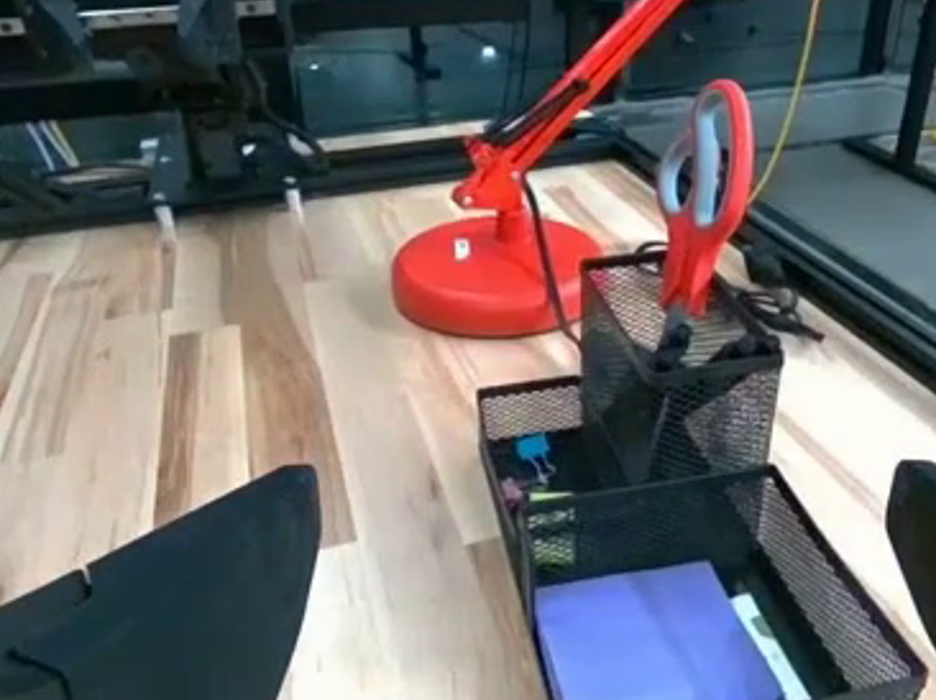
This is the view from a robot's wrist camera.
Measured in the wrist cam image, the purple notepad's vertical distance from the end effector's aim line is 0.15 m down.
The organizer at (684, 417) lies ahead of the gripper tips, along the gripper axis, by 0.19 m.
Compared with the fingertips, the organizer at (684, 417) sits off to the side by 0.04 m right.
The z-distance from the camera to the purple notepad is 0.29 m.
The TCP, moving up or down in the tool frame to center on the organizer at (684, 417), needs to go 0.08 m down.
